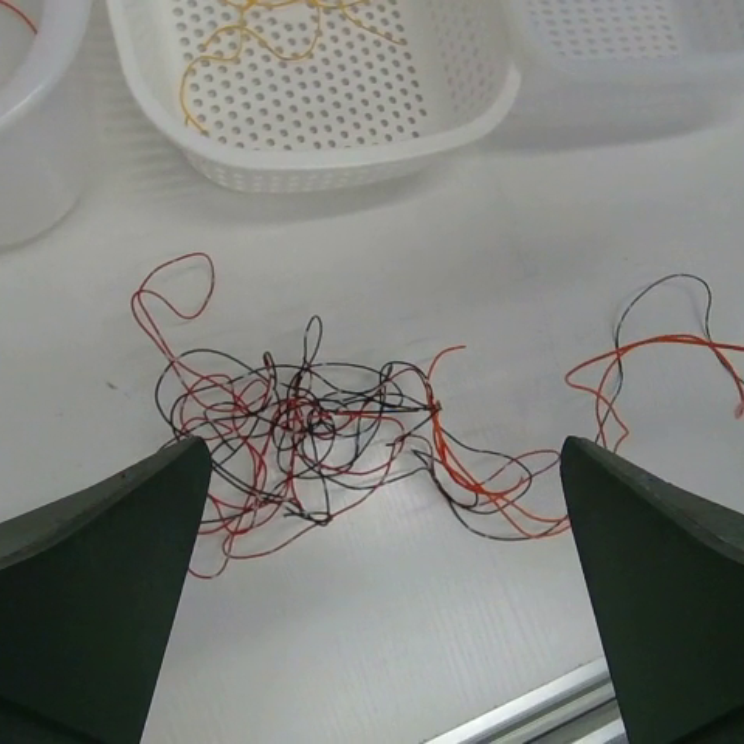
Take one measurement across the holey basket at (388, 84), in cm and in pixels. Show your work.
Real span ≈ 22.1 cm
Edge pixels: (135, 96), (515, 96)
Span in pixels = 515 - 135 = 380 px
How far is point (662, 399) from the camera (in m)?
0.457
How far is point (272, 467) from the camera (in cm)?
38.7
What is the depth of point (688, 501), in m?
0.101
